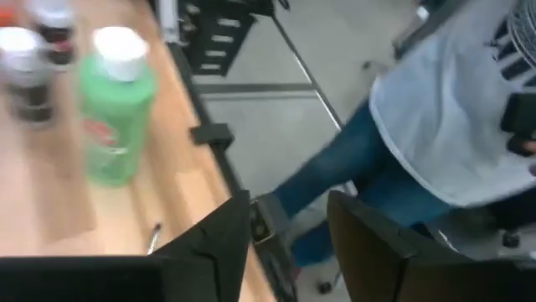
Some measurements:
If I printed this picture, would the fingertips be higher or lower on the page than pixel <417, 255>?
higher
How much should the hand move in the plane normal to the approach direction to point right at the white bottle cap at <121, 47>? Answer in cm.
left by 10.2 centimetres, up by 6.0 centimetres
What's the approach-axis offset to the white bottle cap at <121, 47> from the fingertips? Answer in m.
around 0.081 metres
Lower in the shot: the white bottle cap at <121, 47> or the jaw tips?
the jaw tips
